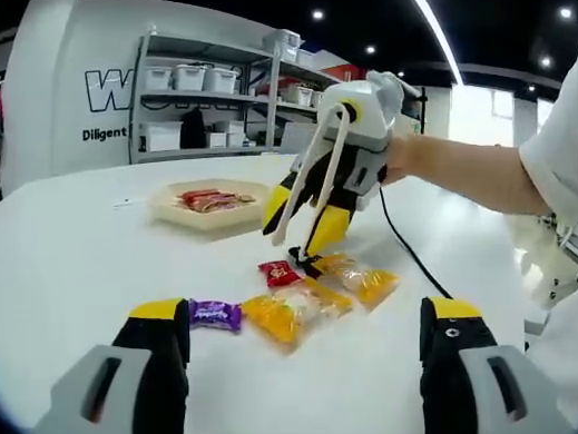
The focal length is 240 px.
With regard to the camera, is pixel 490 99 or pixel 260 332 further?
pixel 490 99

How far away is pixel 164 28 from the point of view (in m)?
1.712

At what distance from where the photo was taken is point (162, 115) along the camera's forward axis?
2.155 m

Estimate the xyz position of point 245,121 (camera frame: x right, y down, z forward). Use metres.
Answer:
(-0.568, -1.202, 2.794)

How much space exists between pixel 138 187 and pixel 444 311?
0.633 metres

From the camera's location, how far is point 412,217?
1.340 ft

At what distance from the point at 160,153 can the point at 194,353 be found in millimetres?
2080

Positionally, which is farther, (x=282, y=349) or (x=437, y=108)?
(x=437, y=108)

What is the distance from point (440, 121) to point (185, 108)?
457.0 cm

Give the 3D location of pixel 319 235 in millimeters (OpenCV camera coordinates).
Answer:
(24, 15, 187)

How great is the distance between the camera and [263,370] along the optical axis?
12.3cm

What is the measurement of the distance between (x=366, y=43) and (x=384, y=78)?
448.8cm

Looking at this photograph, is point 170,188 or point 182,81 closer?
point 170,188

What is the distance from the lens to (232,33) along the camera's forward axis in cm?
223.3

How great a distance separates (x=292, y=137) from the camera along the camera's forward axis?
7.697ft

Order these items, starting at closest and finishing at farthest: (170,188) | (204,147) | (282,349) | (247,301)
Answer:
(282,349)
(247,301)
(170,188)
(204,147)

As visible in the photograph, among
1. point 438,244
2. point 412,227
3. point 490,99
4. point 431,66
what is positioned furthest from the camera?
point 431,66

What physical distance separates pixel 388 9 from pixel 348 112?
359.4 centimetres

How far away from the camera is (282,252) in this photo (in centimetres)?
27.1

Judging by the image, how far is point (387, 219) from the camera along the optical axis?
392 mm

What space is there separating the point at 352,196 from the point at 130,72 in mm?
2747

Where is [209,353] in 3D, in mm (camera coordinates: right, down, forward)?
(-53, 90, 130)

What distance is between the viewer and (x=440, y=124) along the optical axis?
148.91 inches
